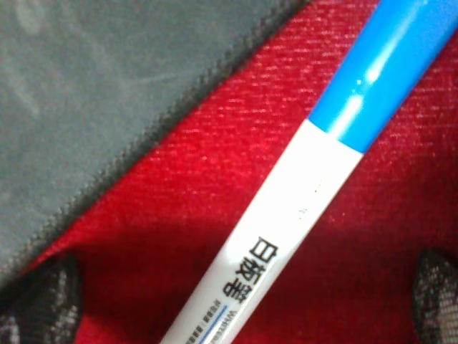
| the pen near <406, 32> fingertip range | 74 mm |
